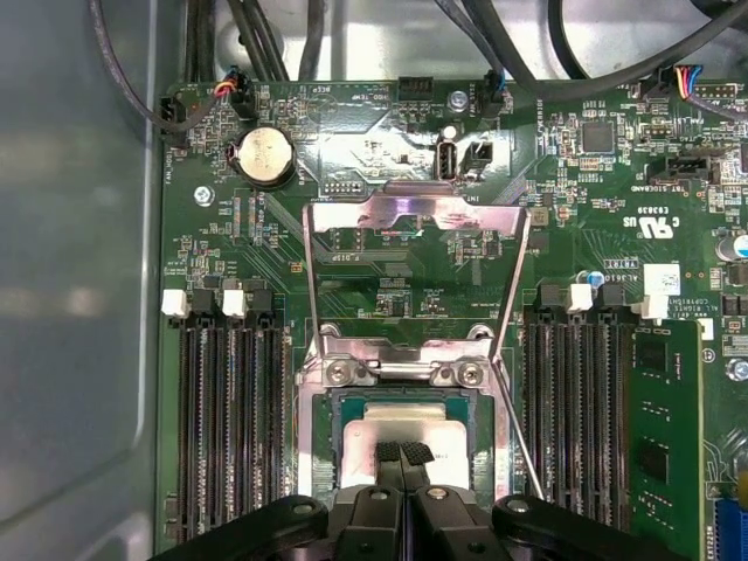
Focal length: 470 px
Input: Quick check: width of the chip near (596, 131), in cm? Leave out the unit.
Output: 1.1
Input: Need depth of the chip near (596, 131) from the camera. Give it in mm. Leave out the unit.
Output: 171
